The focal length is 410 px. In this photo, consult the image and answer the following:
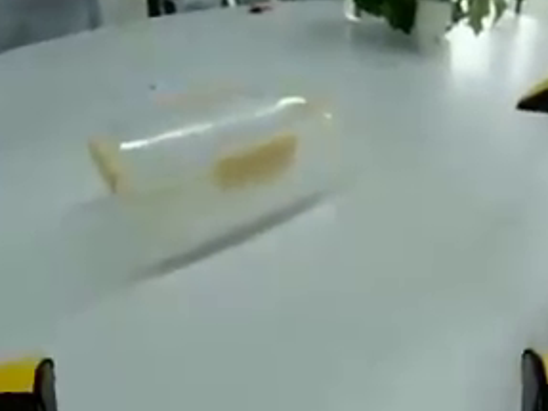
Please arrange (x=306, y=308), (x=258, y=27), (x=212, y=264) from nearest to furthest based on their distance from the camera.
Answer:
1. (x=306, y=308)
2. (x=212, y=264)
3. (x=258, y=27)

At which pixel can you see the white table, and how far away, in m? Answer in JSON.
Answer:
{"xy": [298, 304], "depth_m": 0.249}

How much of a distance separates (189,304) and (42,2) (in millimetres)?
1139

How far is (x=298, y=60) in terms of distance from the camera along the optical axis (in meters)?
0.662

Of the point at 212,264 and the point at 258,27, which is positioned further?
the point at 258,27

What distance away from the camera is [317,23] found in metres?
0.940

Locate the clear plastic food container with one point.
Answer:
(212, 148)

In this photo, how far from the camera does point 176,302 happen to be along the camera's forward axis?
0.248 meters

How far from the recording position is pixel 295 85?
0.561 m

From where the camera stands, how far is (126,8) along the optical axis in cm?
258.3

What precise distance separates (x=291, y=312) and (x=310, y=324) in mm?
14

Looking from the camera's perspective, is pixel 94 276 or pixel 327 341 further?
pixel 94 276

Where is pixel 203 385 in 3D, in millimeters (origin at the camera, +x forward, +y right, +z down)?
(202, -38, 97)

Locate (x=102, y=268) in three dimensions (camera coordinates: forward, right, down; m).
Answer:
(0.267, -0.121, 0.046)

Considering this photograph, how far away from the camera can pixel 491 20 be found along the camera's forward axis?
2.441 ft

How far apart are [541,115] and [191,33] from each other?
2.386 ft

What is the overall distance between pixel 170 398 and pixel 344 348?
0.332ft

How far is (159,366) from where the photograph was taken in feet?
0.689

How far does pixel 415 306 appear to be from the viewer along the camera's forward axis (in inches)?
9.66
